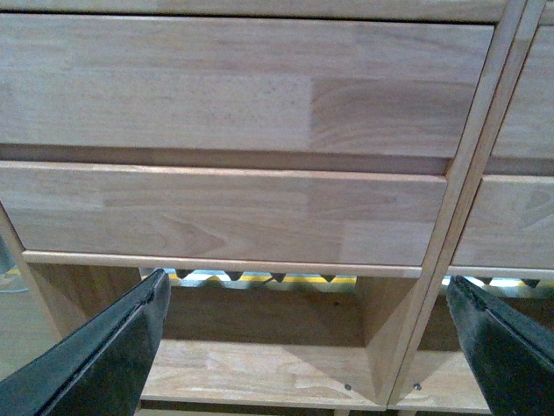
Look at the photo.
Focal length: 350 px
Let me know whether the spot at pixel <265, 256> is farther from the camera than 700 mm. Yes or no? No.
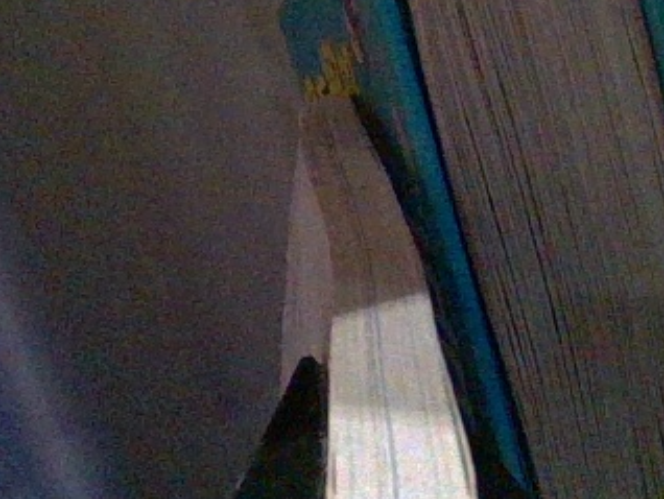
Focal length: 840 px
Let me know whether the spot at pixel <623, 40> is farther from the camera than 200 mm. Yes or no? No.
